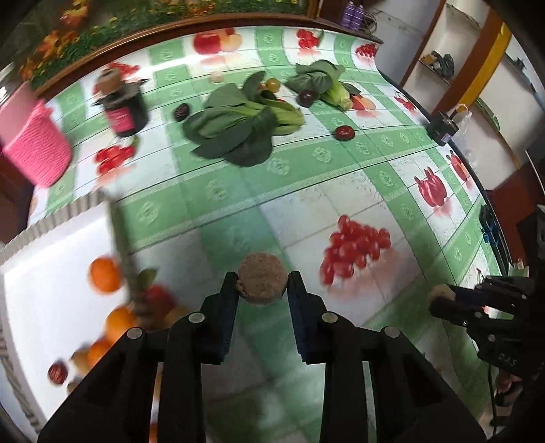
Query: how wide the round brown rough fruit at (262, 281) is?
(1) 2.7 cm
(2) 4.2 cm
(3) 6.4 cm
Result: 1
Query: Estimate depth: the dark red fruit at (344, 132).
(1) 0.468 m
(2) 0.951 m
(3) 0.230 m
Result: 3
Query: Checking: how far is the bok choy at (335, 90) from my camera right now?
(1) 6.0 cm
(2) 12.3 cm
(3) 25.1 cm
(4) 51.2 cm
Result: 3
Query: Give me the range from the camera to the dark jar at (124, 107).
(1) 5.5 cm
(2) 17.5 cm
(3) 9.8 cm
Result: 2
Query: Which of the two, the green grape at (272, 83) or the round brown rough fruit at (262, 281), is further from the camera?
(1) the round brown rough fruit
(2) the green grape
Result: 2
